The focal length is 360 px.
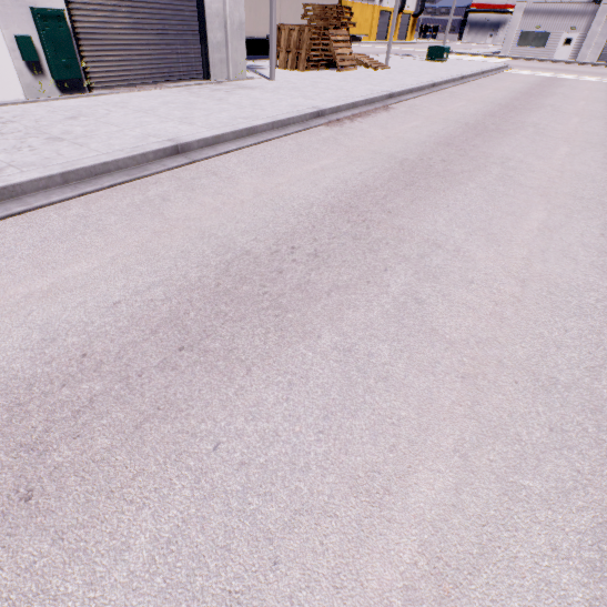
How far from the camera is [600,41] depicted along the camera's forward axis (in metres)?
39.1

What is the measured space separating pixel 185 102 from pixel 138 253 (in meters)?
7.77

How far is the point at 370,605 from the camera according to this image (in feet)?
5.52

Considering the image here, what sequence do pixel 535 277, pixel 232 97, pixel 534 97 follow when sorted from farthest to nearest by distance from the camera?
pixel 534 97
pixel 232 97
pixel 535 277

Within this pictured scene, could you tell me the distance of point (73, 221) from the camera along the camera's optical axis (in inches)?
175

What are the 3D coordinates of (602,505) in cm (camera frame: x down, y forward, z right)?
(117, 213, 173)

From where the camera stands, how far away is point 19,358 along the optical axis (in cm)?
266

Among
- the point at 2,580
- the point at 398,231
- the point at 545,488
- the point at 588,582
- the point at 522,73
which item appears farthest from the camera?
the point at 522,73

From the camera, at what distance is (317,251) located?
4.24 meters

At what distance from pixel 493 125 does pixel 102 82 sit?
12.1m

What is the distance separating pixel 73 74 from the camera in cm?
985

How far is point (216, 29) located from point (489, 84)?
14678 mm

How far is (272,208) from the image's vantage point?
5.14 metres

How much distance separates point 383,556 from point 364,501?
27 centimetres

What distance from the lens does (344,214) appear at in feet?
16.8

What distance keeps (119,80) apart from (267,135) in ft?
23.2

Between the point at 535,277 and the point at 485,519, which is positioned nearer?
the point at 485,519

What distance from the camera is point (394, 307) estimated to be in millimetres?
3472

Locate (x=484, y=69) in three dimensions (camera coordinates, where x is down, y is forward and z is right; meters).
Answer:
(-15.62, 23.97, 12.01)

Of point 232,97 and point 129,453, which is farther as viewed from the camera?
point 232,97

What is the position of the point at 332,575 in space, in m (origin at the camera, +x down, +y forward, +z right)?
(1.33, 1.76, 0.14)

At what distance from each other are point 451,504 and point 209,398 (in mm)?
1644

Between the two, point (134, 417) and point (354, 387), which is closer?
point (134, 417)
